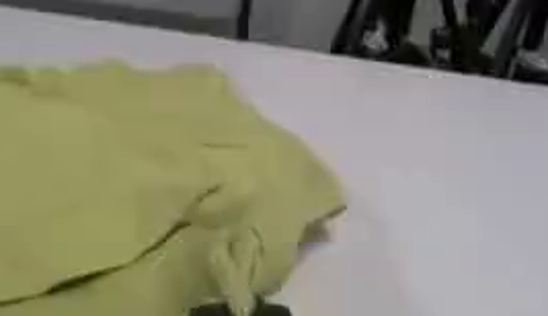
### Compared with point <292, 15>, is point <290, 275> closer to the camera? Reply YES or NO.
YES

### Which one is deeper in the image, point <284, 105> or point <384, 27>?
Looks like point <384, 27>.

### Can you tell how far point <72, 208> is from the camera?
Roughly 34 centimeters from the viewpoint.

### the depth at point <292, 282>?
Looks like 32 centimeters.

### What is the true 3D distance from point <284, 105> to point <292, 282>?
Somewhere around 23 centimeters.

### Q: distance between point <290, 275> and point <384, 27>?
I get 88 centimeters.

